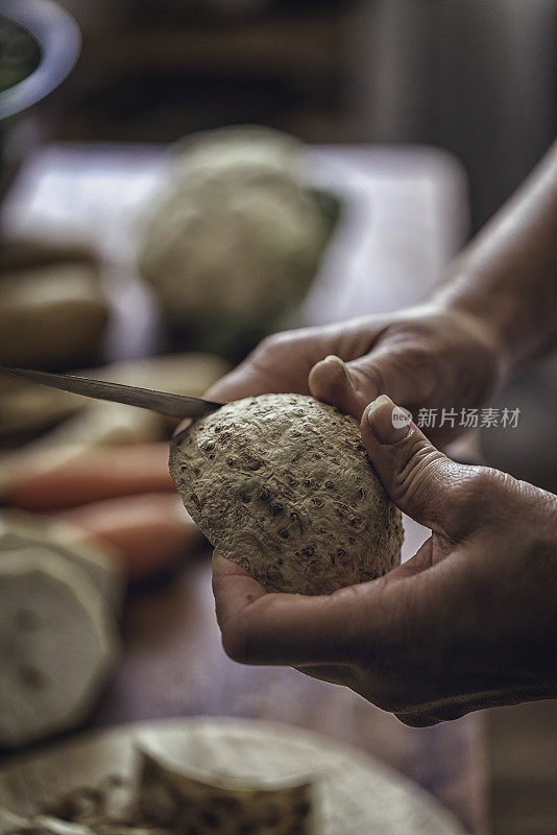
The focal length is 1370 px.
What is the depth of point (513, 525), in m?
0.359
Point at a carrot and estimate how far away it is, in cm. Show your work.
Position in the image: (140, 530)
Edges: (58, 514), (200, 543)
Size in pixels = sqrt((200 - 58)^2 + (543 - 514)^2) = 145 px
Actual size ≈ 7.5 cm
Distance from the camera = focal length * actual size / size in pixels = 1370 * 7.5 / 145 = 70.9 cm
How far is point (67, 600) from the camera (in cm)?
60.7
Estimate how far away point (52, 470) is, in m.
0.729
